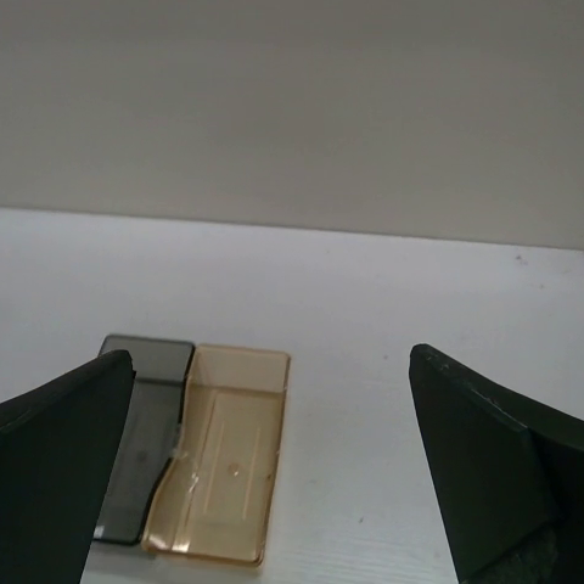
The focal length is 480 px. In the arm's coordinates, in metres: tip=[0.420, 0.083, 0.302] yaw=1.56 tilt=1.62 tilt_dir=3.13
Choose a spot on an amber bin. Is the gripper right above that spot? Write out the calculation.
Amber bin: pixel (209, 510)
Where the gripper would land: (288, 576)
Error right in the picture ≈ -0.062 m
Error up in the picture ≈ 0.045 m
Picture right, in the arm's axes = (cos(yaw), sin(yaw)) = (cos(1.56), sin(1.56)) = (0.011, 1.000)
Picture up, in the arm's axes = (-sin(yaw), cos(yaw)) = (-1.000, 0.011)
Move = error right · picture right + error up · picture up = -0.062 · (0.011, 1.000) + 0.045 · (-1.000, 0.011) = (-0.046, -0.062) m
Goal = tip + move = (0.420, 0.083) + (-0.046, -0.062) = (0.374, 0.021) m
Distance to move = √((-0.046)² + (-0.062)²) = 0.077 m
Lined up (within 0.02 m)? 0.077 ≥ 0.02, so no
